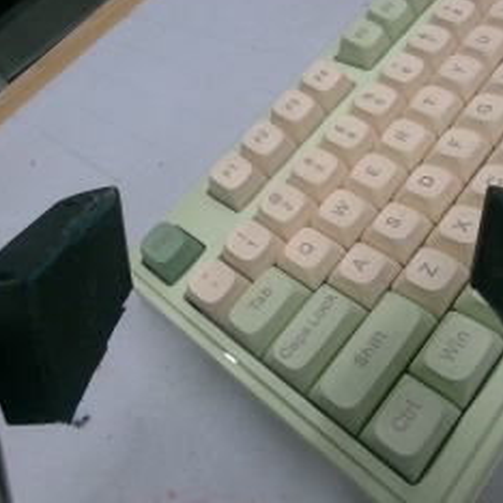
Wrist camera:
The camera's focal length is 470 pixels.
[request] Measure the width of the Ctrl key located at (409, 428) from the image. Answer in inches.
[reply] 0.7 in
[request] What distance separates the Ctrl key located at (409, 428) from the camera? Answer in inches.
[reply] 4.7 in
